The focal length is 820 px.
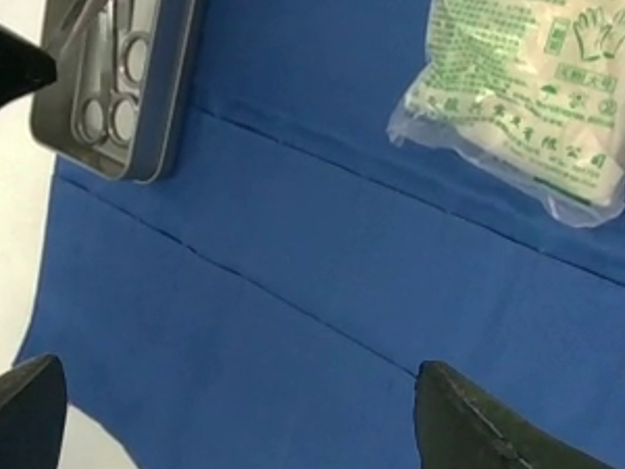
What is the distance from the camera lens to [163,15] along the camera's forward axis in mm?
375

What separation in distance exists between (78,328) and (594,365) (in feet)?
0.99

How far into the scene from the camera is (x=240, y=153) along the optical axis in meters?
0.38

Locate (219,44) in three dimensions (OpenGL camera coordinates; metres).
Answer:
(-0.044, 0.088, -0.386)

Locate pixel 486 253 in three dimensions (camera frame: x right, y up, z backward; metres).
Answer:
(0.063, -0.007, -0.305)

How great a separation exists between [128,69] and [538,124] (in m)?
0.24

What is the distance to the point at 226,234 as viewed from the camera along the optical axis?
0.39m

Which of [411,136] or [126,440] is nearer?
[411,136]

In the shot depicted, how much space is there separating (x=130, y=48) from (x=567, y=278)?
25.6 cm

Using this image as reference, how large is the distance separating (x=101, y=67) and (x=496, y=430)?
14.98 inches

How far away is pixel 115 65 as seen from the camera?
1.423ft

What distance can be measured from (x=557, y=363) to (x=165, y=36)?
8.80 inches

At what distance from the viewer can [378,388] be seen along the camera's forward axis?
339 millimetres

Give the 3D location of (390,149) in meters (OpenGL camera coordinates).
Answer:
(0.030, 0.033, -0.329)

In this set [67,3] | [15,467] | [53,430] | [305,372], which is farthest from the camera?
[67,3]

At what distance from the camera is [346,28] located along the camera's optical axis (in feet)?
1.11

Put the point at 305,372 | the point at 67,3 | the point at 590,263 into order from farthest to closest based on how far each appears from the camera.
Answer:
the point at 67,3
the point at 305,372
the point at 590,263

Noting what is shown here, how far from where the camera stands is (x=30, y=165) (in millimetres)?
495

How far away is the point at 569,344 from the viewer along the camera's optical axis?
0.942 feet

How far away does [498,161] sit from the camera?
291 mm

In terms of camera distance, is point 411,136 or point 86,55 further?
point 86,55

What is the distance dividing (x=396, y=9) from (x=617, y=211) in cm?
11.8

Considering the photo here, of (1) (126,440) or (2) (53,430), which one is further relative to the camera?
(1) (126,440)
